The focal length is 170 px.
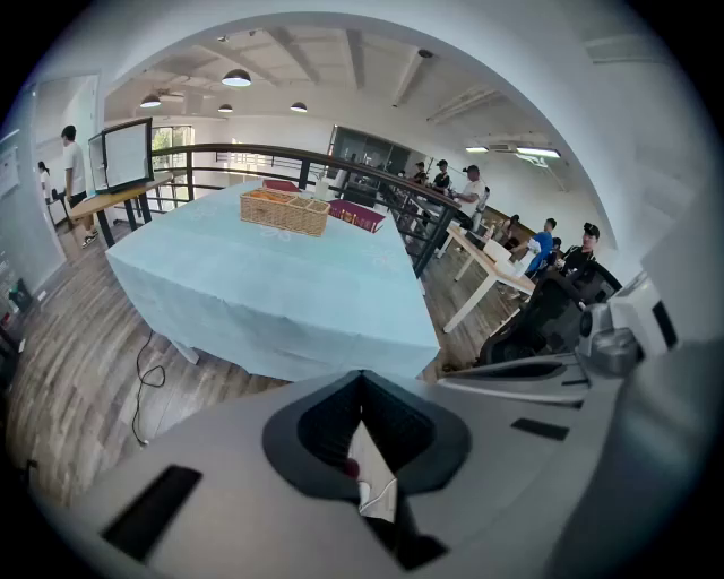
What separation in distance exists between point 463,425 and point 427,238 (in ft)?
5.785

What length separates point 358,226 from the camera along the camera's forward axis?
73.8 centimetres

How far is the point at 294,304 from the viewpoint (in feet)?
1.077

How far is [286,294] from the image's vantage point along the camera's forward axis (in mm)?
340

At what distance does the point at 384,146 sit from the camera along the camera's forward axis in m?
4.876

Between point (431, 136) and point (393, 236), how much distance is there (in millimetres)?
6372

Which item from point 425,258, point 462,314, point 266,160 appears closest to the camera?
point 462,314

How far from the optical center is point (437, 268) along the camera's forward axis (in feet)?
8.537

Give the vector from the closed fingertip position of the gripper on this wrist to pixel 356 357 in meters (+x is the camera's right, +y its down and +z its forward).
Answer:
(-0.019, 0.105, 0.265)

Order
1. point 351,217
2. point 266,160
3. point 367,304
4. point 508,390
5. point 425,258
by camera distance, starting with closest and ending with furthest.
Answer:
point 508,390 → point 367,304 → point 351,217 → point 425,258 → point 266,160

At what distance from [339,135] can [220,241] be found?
6608 mm

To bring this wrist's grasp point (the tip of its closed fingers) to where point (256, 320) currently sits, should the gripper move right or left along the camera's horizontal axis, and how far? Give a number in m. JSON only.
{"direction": "left", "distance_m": 0.220}

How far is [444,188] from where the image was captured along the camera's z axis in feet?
9.395

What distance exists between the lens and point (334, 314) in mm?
341

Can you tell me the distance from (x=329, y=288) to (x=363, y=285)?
0.092 m

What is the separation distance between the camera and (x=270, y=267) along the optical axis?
38.4 centimetres

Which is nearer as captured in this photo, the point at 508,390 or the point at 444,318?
the point at 508,390

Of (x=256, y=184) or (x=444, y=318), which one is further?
(x=444, y=318)

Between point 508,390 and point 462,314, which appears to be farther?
point 462,314

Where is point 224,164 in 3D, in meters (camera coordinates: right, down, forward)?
(-4.560, -4.148, 3.982)

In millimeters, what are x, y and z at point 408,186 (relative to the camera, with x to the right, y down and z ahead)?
(376, -823, 1215)

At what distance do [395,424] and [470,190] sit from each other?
135.49 inches

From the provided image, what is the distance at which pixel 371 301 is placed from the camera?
1.322 ft

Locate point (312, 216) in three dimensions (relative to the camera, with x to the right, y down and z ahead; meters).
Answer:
(-0.157, -0.232, 0.510)

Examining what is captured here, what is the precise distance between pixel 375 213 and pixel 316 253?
49.7 centimetres

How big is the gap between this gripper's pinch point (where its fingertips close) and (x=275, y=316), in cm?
25.5

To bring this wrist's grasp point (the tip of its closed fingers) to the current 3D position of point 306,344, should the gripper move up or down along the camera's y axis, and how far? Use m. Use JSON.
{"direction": "down", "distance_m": 0.066}
